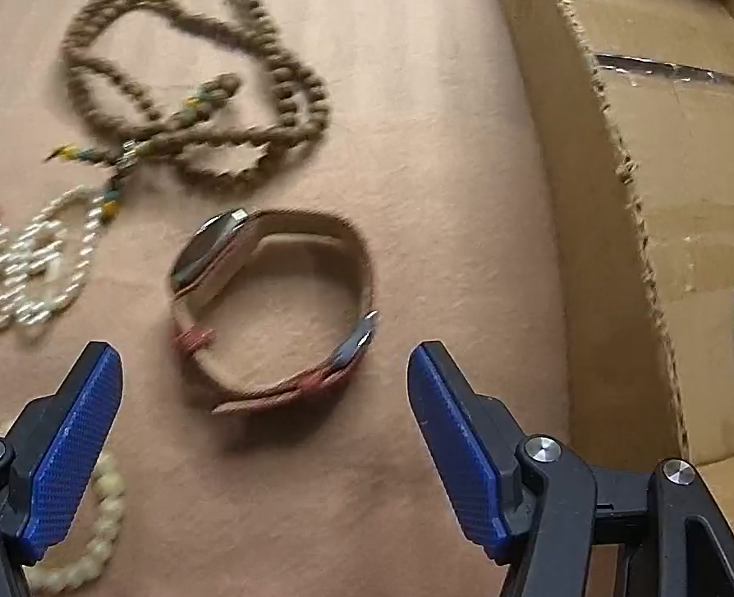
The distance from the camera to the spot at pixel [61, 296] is 14.4 centimeters.
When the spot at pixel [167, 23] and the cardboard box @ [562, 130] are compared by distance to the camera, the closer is the cardboard box @ [562, 130].
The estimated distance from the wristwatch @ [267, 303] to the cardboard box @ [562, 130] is 10.5 centimeters.
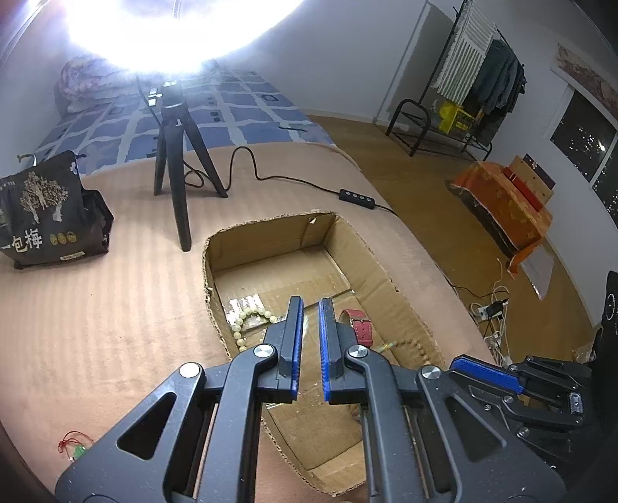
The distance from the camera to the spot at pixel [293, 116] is 67.9 centimeters.
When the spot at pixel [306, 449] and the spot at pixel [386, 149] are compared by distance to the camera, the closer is the spot at pixel [306, 449].
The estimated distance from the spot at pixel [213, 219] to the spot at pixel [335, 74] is 161.8 centimeters.
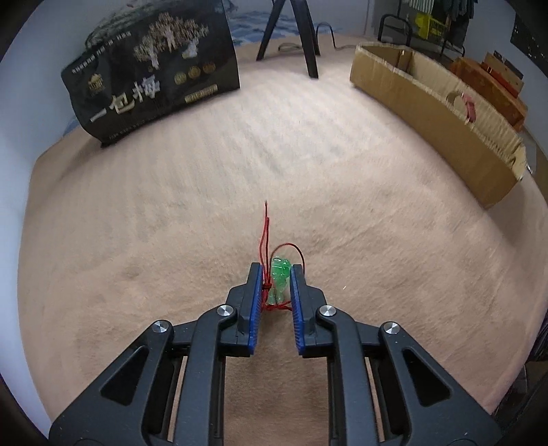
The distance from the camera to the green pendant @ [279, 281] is 12.1 centimeters.
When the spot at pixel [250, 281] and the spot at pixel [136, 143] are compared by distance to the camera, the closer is the spot at pixel [250, 281].
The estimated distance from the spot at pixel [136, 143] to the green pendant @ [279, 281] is 24.3 centimeters.
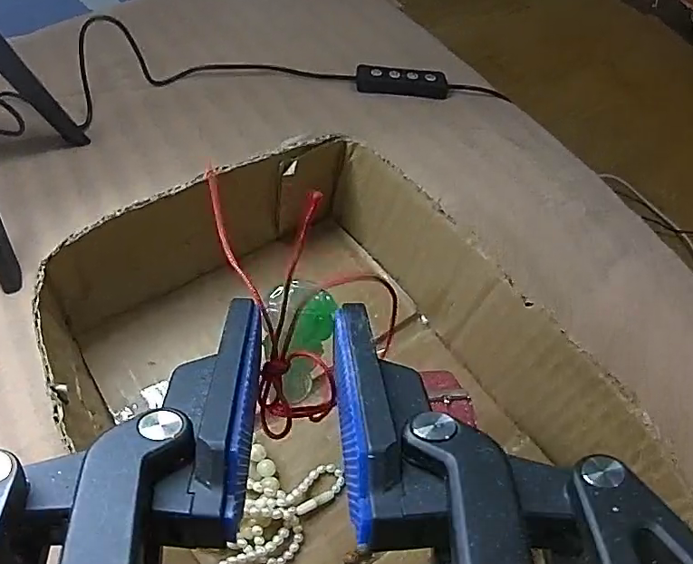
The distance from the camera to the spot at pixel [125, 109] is 34.9 centimeters.
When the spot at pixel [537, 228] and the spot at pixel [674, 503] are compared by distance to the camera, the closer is the spot at pixel [674, 503].
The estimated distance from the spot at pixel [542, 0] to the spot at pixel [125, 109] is 122.9 centimeters.
